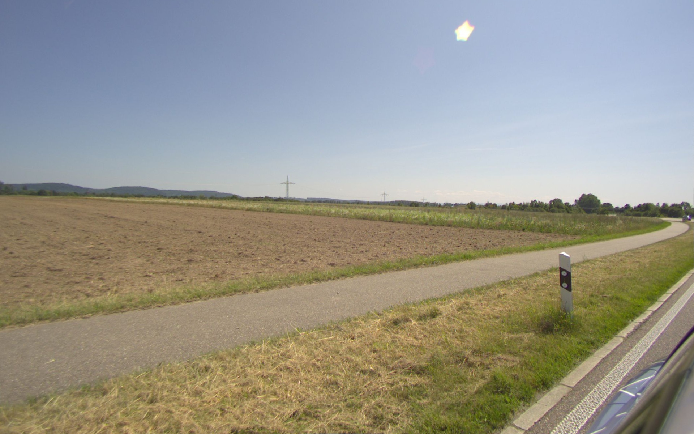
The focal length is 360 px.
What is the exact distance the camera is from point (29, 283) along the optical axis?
852 centimetres

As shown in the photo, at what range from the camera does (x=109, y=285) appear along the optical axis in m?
8.58

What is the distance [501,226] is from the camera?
1418 inches

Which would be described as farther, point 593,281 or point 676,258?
point 676,258

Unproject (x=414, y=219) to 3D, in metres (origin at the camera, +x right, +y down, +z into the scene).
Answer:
(8.65, 0.76, 43.15)

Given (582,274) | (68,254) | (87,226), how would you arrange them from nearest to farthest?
(582,274) → (68,254) → (87,226)

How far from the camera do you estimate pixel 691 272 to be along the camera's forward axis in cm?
978

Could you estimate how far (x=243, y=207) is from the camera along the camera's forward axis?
62.3 meters

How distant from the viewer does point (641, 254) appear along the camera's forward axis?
1501 cm

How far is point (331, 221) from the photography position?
39831mm

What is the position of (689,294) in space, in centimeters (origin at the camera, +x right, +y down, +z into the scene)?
(664, 151, 687)

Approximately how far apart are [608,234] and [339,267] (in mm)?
30125

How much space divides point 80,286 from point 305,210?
168ft

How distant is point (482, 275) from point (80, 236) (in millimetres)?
19834

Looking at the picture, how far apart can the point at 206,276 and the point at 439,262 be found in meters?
7.47

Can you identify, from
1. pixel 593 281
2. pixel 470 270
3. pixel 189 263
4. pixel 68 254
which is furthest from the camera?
pixel 68 254

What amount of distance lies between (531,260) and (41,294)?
582 inches

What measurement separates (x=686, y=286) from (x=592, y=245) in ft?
49.4

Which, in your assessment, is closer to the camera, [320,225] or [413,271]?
[413,271]

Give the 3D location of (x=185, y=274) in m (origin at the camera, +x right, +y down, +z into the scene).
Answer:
(-4.43, 1.68, 10.15)

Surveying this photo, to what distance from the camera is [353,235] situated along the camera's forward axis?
23.3 m

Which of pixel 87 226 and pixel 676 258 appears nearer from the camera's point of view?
pixel 676 258

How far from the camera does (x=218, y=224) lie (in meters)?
29.0
